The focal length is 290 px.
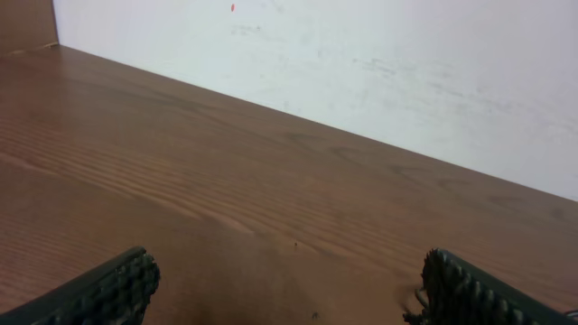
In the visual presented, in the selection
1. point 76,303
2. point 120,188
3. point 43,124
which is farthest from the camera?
point 43,124

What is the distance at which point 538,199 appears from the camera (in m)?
0.58

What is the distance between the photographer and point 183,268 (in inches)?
10.34

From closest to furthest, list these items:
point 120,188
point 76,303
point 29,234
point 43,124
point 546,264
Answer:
point 76,303
point 29,234
point 120,188
point 43,124
point 546,264

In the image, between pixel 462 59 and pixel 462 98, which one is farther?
pixel 462 98

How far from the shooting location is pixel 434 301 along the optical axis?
9.3 cm

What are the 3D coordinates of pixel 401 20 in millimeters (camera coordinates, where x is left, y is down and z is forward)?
(-189, -247, 504)

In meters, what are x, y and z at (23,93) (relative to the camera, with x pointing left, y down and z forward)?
(0.392, -0.101, 0.423)

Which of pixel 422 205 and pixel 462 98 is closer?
pixel 422 205

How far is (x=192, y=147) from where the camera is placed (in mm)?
421

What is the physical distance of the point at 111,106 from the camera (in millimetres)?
453

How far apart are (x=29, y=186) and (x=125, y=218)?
10.3 centimetres

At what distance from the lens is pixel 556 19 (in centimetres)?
47.6

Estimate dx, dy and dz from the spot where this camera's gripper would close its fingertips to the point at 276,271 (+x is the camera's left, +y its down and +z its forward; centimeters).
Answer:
(1.4, 7.2, 19.1)

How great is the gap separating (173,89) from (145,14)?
0.15 meters

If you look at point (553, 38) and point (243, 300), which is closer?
point (243, 300)

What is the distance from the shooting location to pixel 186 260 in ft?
0.89

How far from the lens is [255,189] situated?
38.1cm

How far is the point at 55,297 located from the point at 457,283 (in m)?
0.10

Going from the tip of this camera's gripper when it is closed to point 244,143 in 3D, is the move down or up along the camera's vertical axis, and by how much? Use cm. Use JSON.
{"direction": "up", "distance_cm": 6.3}

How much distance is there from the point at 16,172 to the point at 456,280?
0.40 meters

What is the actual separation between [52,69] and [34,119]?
183mm

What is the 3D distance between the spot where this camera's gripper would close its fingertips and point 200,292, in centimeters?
18.7

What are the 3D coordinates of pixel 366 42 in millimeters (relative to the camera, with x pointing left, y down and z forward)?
(-134, -217, 528)

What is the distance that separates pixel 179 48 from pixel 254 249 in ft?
1.49

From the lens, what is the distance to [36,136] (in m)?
0.35

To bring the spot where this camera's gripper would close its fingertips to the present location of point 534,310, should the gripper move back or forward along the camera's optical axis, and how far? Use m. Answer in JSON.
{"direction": "back", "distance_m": 0.035}
